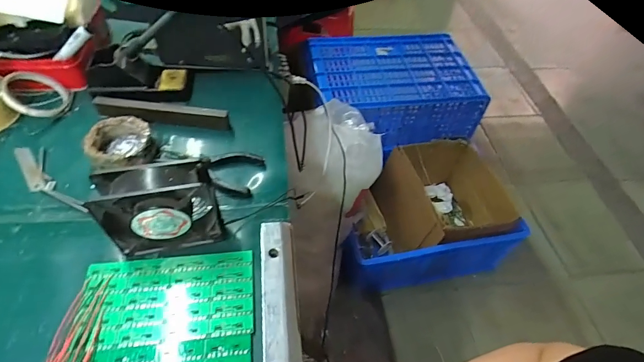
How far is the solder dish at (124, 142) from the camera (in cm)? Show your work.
Opposite edges: (82, 146), (157, 146)
True size ≈ 10.9 cm
Size in the image = 157 - 82 = 75 px
Focal length ≈ 370 px
Distance = focal length * true size / size in the image = 370 * 10.9 / 75 = 53.8 cm
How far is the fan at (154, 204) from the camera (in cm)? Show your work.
Opposite edges: (88, 213), (214, 189)
True size ≈ 15.1 cm
Size in the image = sqrt((214 - 88)^2 + (213 - 189)^2) = 128 px
Distance = focal length * true size / size in the image = 370 * 15.1 / 128 = 43.6 cm
